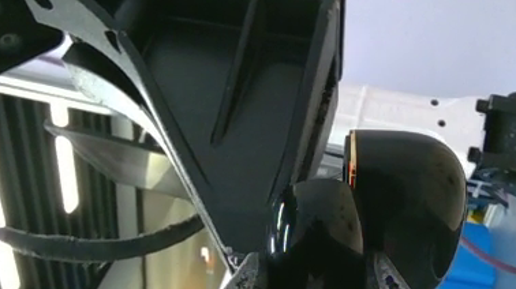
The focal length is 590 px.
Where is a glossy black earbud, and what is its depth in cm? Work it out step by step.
Position in the image: (314, 258)
Edges: (268, 268), (364, 260)
Size in pixels = √((364 - 268)² + (268 - 260)²) = 96 px
Real size ≈ 2.1 cm
Depth = focal length × real size / size in pixels = 590 × 2.1 / 96 = 12.9 cm
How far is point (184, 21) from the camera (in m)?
0.188
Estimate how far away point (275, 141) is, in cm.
16.6
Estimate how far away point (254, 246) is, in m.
0.150
